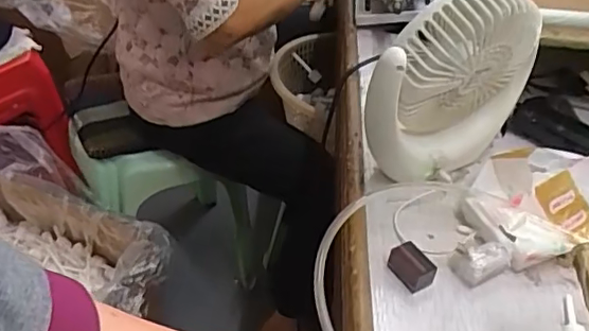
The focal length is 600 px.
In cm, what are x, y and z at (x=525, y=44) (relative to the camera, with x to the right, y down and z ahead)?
(22.3, -11.7, 57.4)

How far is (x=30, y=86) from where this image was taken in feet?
4.182

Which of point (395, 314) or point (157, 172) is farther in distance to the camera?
point (157, 172)

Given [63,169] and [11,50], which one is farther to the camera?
[11,50]

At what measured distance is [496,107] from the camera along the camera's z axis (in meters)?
0.654

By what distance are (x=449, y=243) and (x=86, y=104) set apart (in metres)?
0.863

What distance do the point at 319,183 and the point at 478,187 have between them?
14.92 inches

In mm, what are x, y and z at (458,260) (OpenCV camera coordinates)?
(151, 88, 551)

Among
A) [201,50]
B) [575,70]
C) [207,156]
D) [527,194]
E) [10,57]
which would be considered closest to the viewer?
[527,194]

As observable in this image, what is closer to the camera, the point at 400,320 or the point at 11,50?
the point at 400,320

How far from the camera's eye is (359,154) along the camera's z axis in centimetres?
67.8

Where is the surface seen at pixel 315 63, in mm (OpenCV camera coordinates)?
(44, -216, 1260)

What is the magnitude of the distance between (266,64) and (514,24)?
0.547m

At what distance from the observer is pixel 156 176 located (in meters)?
1.095

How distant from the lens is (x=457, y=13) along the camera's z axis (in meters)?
0.540

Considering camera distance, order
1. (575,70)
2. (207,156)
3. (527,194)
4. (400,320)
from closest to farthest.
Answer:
(400,320), (527,194), (575,70), (207,156)

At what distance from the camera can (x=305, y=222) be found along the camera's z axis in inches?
42.33

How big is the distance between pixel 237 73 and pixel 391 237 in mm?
490

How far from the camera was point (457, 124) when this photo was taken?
64.8 centimetres

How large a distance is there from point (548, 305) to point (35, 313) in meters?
0.452

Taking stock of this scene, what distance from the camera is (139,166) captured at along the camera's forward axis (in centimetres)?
109.2

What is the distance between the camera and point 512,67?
1.974ft

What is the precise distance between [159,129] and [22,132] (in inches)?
9.92
